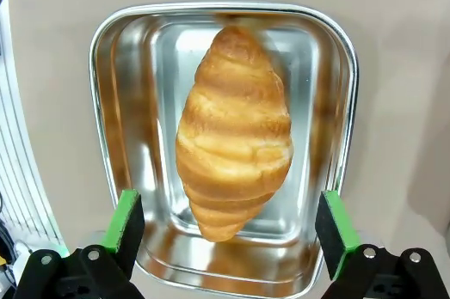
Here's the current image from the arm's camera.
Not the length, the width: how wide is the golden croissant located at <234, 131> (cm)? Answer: It's about 6.3cm across.
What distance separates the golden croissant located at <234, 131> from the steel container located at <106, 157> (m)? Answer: About 0.073m, straight-line.
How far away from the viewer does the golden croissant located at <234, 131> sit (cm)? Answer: 15.9cm.
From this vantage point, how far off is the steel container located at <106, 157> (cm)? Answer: About 16.4cm.
